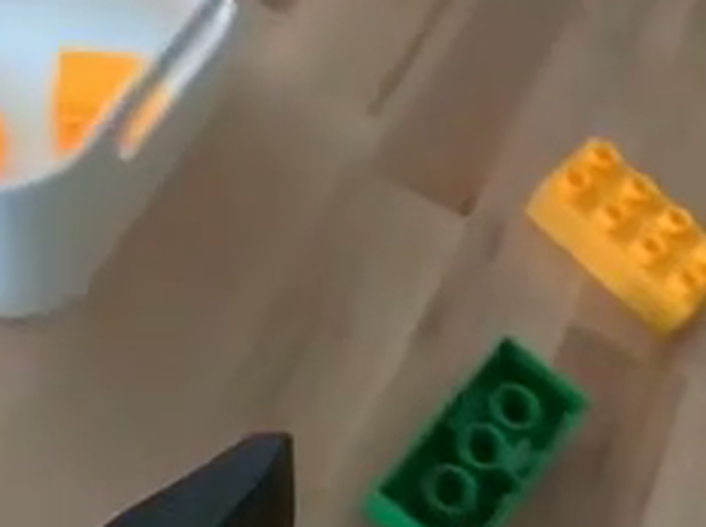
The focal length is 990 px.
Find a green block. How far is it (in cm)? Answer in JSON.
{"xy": [443, 501], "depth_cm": 26.8}
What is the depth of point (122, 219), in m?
0.286
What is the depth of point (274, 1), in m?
0.357
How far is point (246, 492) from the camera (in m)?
0.087
